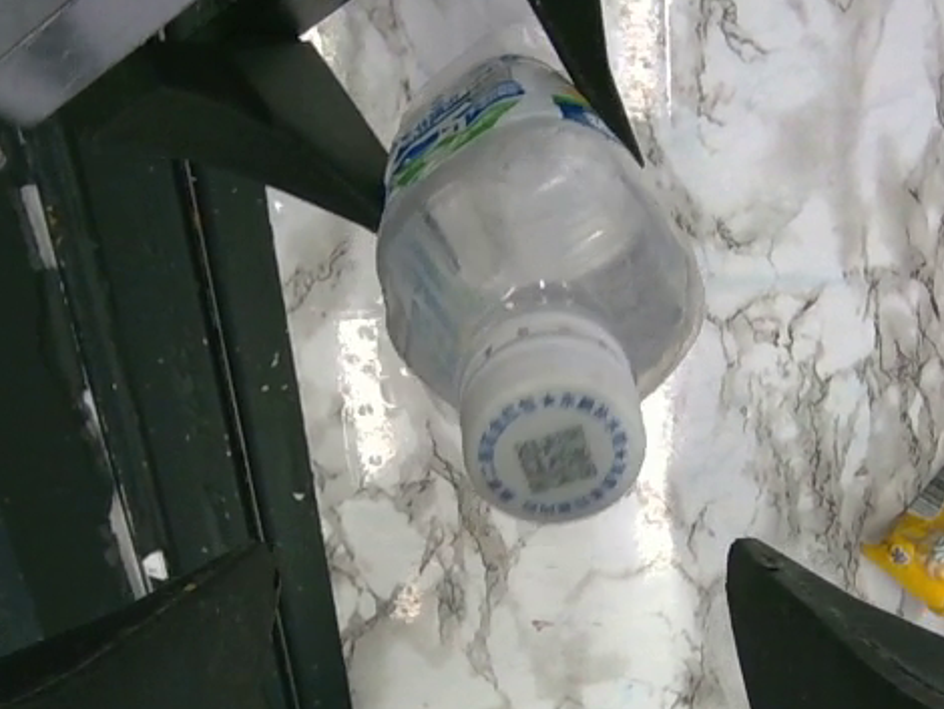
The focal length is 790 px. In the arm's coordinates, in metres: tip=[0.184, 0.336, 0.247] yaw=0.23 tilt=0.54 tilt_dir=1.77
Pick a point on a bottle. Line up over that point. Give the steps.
Bottle: pixel (547, 298)
Where the gripper would land: (510, 331)
Offset right in the picture ≈ 0.010 m
Offset up in the picture ≈ 0.046 m
Picture right, in the arm's axes = (cos(yaw), sin(yaw)) = (cos(0.23), sin(0.23)) = (0.974, 0.228)
Picture up, in the arm's axes = (-sin(yaw), cos(yaw)) = (-0.228, 0.974)
Move = offset right × picture right + offset up × picture up = 0.010 × (0.974, 0.228) + 0.046 × (-0.228, 0.974) = (-0.001, 0.047) m
New position = tip + move = (0.184, 0.336) + (-0.001, 0.047) = (0.183, 0.383) m
Distance to move = √((-0.001)² + 0.047²) = 0.047 m
Lined up before the move (within 0.02 m)? 0.047 ≥ 0.02, so no
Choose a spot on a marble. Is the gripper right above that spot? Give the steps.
Marble: pixel (908, 157)
Where the gripper would land: (510, 331)
Offset right in the picture ≈ 0.175 m
Offset up in the picture ≈ 0.074 m
Picture right, in the arm's axes = (cos(yaw), sin(yaw)) = (cos(0.23), sin(0.23)) = (0.974, 0.228)
Picture up, in the arm's axes = (-sin(yaw), cos(yaw)) = (-0.228, 0.974)
Move = offset right × picture right + offset up × picture up = 0.175 × (0.974, 0.228) + 0.074 × (-0.228, 0.974) = (0.154, 0.112) m
New position = tip + move = (0.184, 0.336) + (0.154, 0.112) = (0.338, 0.448) m
Distance to move = √(0.154² + 0.112²) = 0.190 m
Lined up (within 0.02 m)? 0.190 ≥ 0.02, so no
